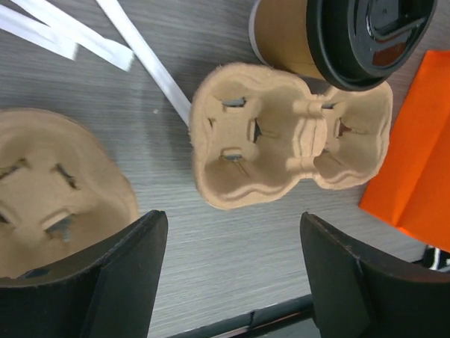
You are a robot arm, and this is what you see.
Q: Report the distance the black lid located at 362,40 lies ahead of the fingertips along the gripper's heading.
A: 8.0 centimetres more.
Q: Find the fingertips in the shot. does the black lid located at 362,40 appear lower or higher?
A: The black lid located at 362,40 is higher in the shot.
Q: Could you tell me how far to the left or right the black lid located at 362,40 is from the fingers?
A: I'd say 7.2 centimetres right.
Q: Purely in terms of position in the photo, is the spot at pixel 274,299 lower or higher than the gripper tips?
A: The spot at pixel 274,299 is lower in the photo.
